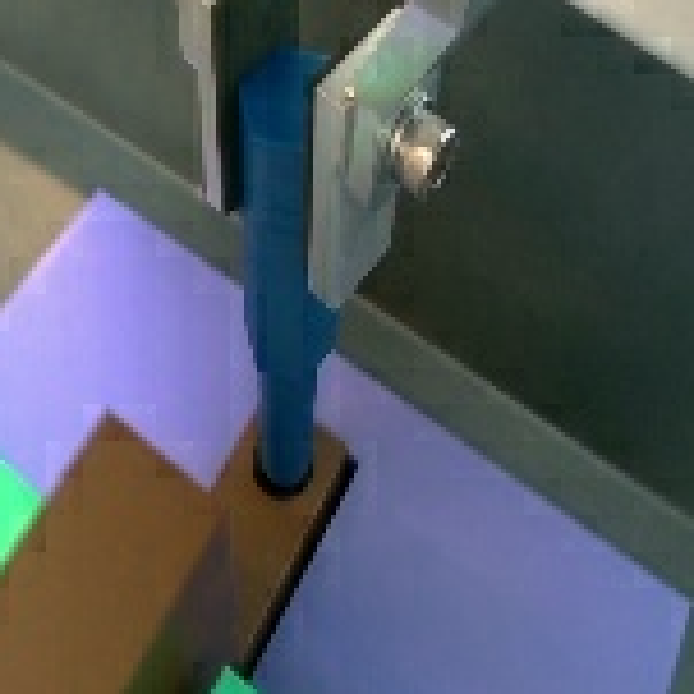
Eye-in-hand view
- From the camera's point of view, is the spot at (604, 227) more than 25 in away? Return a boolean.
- false
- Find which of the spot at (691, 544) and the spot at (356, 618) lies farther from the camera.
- the spot at (691, 544)
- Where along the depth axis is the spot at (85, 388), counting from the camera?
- approx. 9.2 in
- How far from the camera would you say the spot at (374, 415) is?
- approx. 9.4 in
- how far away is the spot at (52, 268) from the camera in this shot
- approx. 10.0 in
